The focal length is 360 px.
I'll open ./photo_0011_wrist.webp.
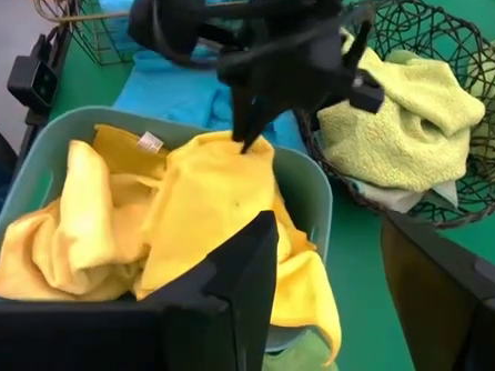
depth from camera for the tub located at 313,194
381 millimeters.
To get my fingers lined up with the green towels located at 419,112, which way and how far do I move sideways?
126 millimeters to the right.
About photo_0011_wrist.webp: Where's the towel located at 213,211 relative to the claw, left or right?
Left.
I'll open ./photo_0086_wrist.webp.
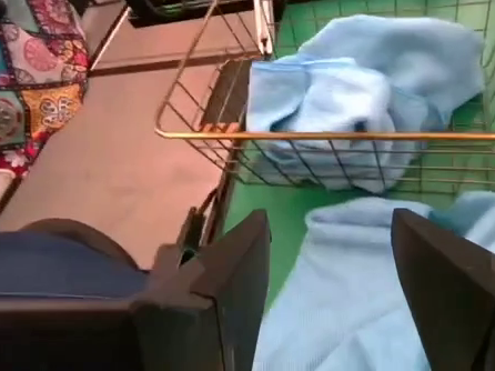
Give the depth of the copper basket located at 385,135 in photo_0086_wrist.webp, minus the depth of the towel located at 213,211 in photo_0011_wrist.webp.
-51 millimeters.
